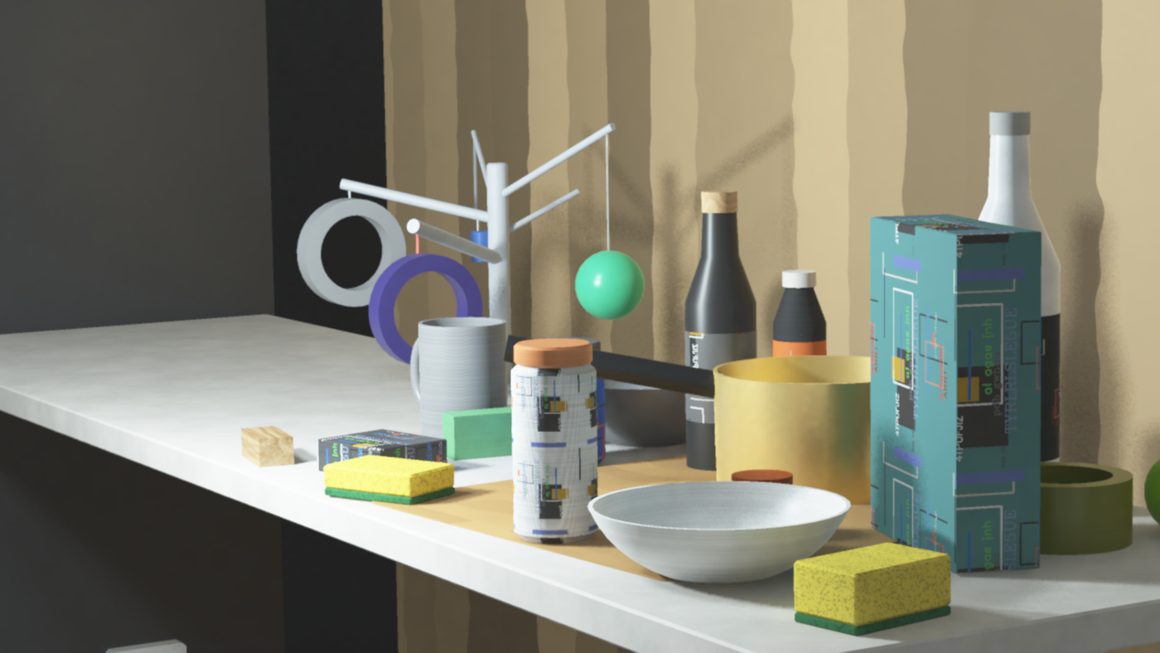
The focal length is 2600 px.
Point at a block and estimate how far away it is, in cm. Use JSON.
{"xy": [478, 433], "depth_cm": 224.8}
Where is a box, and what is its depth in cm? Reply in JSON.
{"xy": [956, 389], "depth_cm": 173.3}
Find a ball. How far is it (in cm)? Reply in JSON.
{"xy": [610, 285], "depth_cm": 246.5}
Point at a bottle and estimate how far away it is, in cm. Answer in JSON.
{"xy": [716, 317], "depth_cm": 214.5}
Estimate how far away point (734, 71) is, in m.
2.756
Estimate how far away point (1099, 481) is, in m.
1.825
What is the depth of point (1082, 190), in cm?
229.7
